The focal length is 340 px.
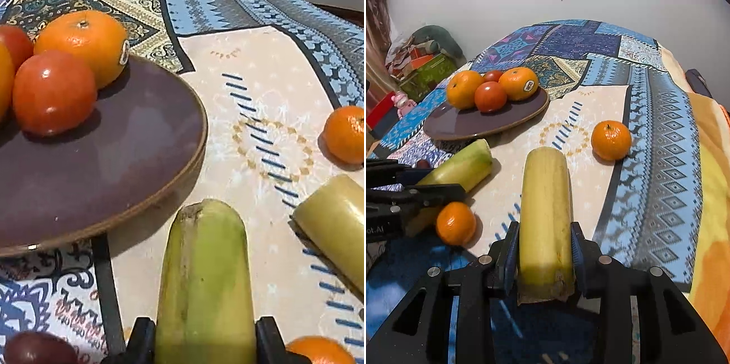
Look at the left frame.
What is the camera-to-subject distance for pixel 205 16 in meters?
0.31

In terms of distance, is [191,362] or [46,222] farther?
[46,222]

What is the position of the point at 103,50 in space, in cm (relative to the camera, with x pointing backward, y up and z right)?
(-19.2, 8.2, -4.8)

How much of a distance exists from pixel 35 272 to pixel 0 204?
0.04 m

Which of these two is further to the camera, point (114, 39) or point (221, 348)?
point (114, 39)

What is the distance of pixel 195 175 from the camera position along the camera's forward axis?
172 mm

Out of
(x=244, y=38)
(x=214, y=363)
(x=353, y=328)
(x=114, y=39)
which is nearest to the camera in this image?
(x=214, y=363)

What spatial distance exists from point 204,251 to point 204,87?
14.4cm

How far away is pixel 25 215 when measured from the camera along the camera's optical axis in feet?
0.45

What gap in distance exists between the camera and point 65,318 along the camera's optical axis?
11.6cm

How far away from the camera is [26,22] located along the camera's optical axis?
0.895 ft

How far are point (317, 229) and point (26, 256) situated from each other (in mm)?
130

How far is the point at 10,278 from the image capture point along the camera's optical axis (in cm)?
12.2

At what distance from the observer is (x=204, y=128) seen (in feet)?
0.58

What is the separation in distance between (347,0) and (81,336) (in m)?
2.30

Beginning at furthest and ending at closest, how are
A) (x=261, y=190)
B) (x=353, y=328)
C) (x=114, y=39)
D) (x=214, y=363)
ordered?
(x=114, y=39), (x=261, y=190), (x=353, y=328), (x=214, y=363)

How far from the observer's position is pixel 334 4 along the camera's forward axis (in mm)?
1744

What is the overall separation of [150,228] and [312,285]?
7.9 cm

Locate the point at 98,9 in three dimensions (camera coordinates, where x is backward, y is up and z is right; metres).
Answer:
(-0.290, 0.170, -0.082)

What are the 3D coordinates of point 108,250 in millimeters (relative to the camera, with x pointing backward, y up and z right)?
(-140, -29, -32)

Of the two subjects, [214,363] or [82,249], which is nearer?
[214,363]

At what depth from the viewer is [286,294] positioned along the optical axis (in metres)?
0.14
